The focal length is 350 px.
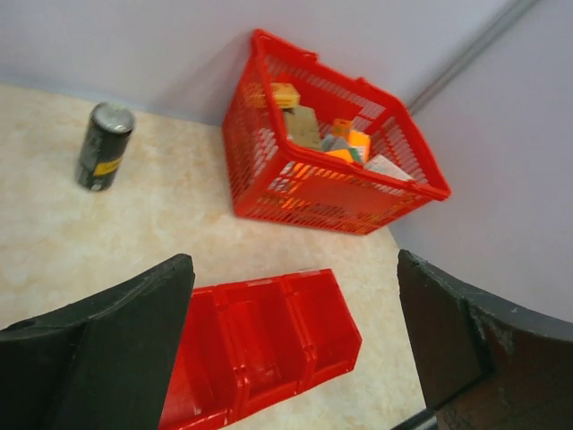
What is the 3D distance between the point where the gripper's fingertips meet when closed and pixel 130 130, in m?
0.43

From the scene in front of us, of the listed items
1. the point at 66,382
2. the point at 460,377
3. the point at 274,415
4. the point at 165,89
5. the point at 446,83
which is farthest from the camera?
the point at 446,83

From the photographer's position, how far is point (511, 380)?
69mm

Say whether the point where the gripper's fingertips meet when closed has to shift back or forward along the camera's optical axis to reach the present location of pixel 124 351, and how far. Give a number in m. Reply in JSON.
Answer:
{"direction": "back", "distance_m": 0.059}

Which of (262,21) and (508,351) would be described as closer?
(508,351)

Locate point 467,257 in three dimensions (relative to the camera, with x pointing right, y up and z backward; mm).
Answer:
(449, -107, -884)

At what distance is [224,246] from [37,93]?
42.2cm

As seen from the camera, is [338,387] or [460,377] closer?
[460,377]

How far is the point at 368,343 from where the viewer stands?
71.8cm

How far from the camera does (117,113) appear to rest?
0.49m

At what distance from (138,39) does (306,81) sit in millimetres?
348

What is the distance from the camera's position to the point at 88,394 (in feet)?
0.25

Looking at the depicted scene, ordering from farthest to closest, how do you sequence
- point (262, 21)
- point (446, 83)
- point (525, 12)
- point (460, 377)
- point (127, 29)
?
point (446, 83), point (525, 12), point (262, 21), point (127, 29), point (460, 377)

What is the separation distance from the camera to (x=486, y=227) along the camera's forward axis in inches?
33.59

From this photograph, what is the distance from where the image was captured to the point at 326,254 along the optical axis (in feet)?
2.60

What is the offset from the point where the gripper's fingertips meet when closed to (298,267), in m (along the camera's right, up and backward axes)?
(0.015, -0.088, -0.576)

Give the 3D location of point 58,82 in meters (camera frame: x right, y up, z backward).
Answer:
(-0.420, 0.239, -0.624)

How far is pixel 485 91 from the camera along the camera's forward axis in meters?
0.87

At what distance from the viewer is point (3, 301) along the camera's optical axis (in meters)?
0.42

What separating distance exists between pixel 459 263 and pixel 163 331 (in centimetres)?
92.2

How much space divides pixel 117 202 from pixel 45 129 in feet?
0.56

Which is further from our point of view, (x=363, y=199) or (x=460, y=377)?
(x=363, y=199)

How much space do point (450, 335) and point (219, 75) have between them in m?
0.74

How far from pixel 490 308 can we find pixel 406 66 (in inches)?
36.35

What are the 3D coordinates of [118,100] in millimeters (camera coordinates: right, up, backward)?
(-345, 230, -694)

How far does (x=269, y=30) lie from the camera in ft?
2.23

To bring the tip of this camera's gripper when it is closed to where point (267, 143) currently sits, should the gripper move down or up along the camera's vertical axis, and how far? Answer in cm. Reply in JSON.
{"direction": "up", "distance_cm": 13.9}
